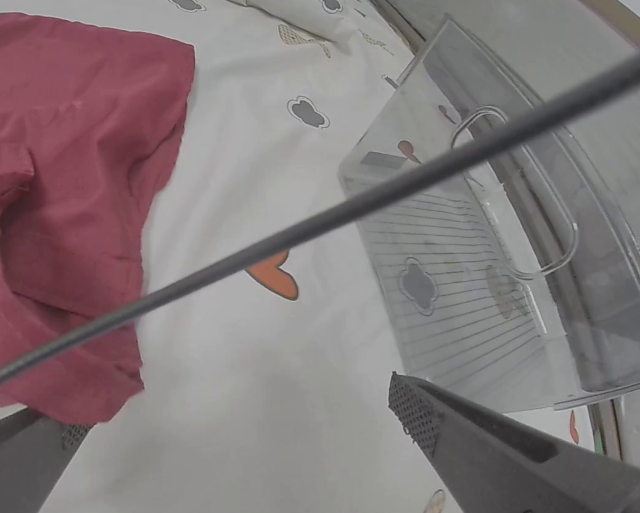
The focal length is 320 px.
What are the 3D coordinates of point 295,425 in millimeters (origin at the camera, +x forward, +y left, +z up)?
(154, 10, -86)

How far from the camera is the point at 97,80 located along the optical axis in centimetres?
16.8

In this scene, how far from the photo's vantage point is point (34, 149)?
123 millimetres

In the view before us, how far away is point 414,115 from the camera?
0.205 metres

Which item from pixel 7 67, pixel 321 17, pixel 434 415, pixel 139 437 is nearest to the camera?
pixel 434 415

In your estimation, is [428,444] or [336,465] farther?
[336,465]

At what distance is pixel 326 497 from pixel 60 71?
0.315 m

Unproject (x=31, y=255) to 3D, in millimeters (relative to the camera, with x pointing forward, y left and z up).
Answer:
(101, 121, -2)

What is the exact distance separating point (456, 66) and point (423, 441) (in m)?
0.190

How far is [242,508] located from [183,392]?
0.061 meters

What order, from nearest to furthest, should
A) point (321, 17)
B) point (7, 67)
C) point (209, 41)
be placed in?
point (7, 67)
point (209, 41)
point (321, 17)

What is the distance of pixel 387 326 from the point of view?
222mm

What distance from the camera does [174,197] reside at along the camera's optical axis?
172 mm

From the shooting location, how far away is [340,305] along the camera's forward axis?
20.5cm

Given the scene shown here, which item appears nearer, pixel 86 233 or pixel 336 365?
pixel 86 233

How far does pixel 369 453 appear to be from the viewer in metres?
0.170

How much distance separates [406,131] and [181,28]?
0.826 feet

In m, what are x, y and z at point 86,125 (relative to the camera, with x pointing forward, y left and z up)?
(0.145, 0.135, 0.077)

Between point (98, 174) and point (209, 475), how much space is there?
155 millimetres

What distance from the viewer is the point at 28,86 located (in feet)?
0.449

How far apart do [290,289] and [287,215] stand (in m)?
0.056

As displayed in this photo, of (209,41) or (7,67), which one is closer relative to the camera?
(7,67)

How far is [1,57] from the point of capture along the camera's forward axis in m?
0.130
